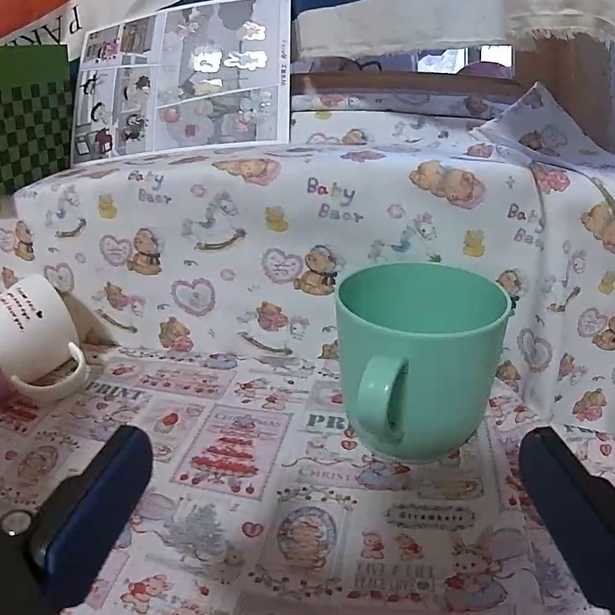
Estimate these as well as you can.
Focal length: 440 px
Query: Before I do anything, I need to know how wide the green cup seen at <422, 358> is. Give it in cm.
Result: approximately 8.1 cm
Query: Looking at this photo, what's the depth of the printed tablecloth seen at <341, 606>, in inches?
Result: approximately 5.9 in
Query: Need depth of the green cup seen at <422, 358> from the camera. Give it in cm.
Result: approximately 18.7 cm
